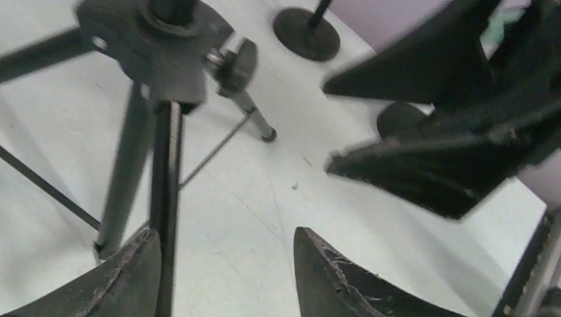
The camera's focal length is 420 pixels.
(1) hey which is further back, pixel 267,250 or pixel 131,60
Solution: Pixel 267,250.
(2) hey which is further back, pixel 15,300 or pixel 558,31
Solution: Pixel 15,300.
(3) hey which is further back, pixel 40,293 or pixel 339,68
Solution: Pixel 339,68.
(4) Length of the straight line joining pixel 339,68 and pixel 558,31? No need to be exact. Say it as you would aloud.
Solution: Four hundred sixty-eight millimetres.
